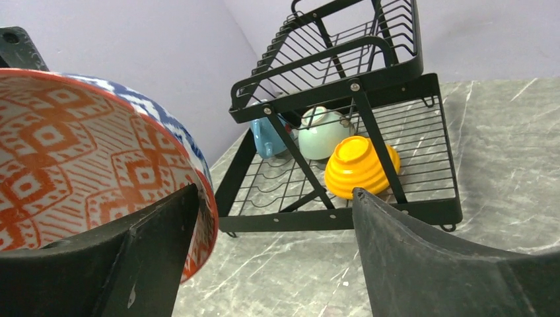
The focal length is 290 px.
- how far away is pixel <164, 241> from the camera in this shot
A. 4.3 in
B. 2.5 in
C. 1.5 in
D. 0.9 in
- A
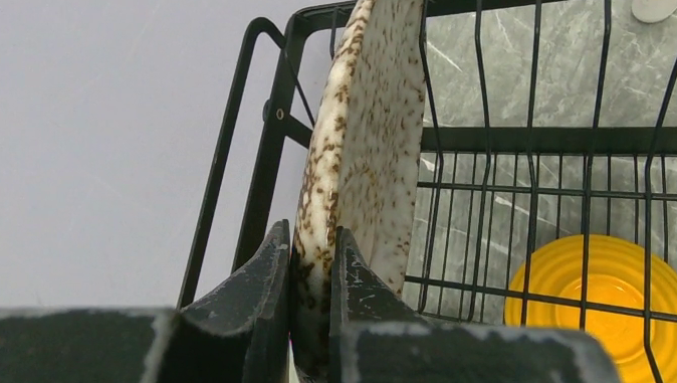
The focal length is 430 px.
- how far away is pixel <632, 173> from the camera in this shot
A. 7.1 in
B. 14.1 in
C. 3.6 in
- B
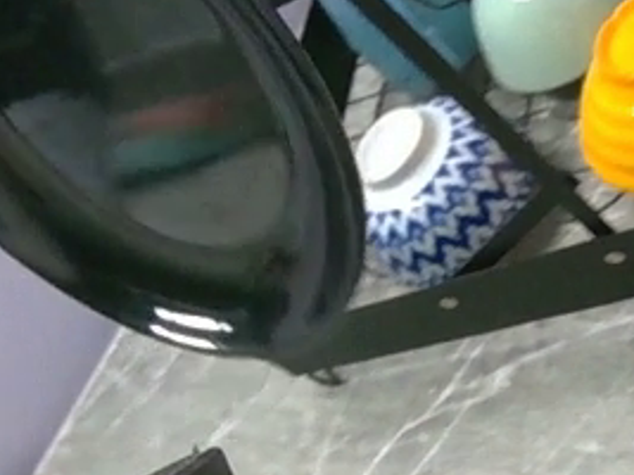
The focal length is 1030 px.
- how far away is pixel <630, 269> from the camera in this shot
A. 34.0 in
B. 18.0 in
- B
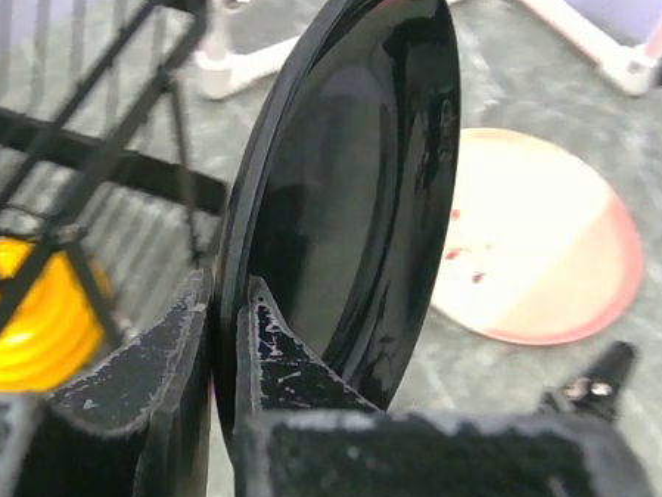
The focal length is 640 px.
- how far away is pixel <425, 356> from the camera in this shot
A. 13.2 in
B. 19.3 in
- B
